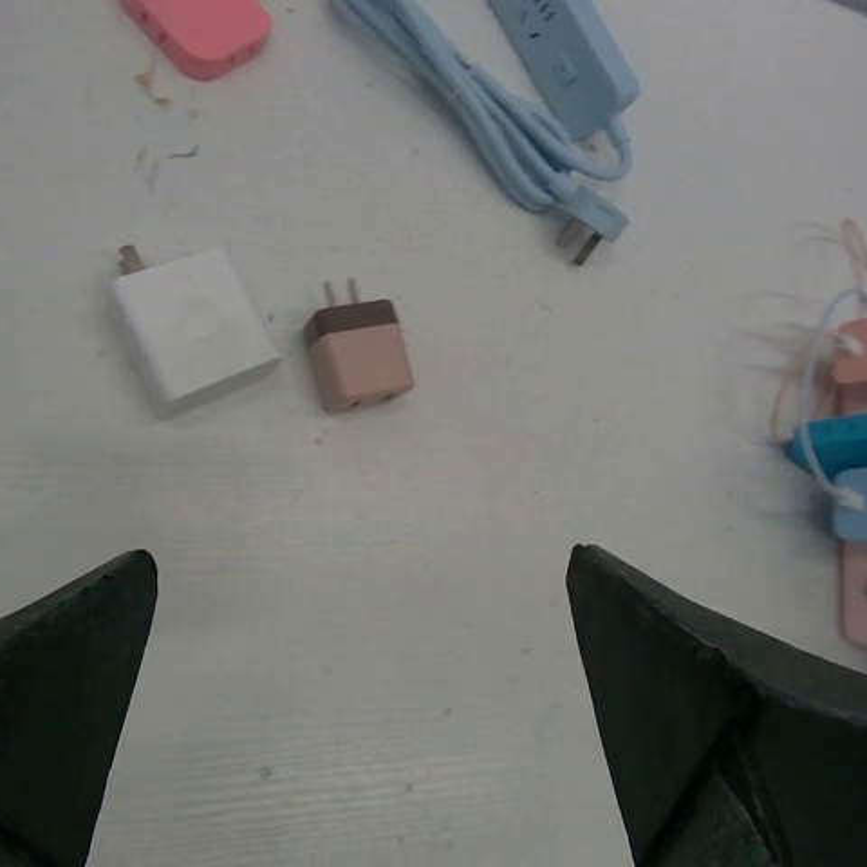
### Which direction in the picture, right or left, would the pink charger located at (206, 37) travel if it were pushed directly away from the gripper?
Left.

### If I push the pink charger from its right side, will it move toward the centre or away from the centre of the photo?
Away from the centre.

